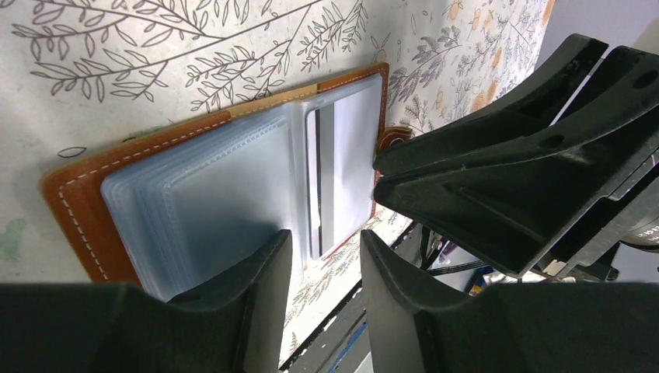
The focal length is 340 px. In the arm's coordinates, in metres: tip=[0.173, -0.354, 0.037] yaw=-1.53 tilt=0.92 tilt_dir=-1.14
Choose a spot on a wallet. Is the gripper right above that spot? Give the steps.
Wallet: pixel (170, 203)
Where the gripper would land: (300, 218)
Gap right in the picture: about -0.056 m
Gap up in the picture: about 0.039 m
Picture right, in the arm's axes = (cos(yaw), sin(yaw)) = (cos(-1.53), sin(-1.53)) = (0.041, -0.999)
Picture up, in the arm's axes = (-sin(yaw), cos(yaw)) = (0.999, 0.041)
Move = gap right * picture right + gap up * picture up = -0.056 * (0.041, -0.999) + 0.039 * (0.999, 0.041) = (0.037, 0.058) m
Goal = tip + move = (0.173, -0.354) + (0.037, 0.058) = (0.210, -0.296) m
Distance to move = sqrt(0.037^2 + 0.058^2) = 0.069 m
Lined up (within 0.02 m)? 0.069 >= 0.02, so no
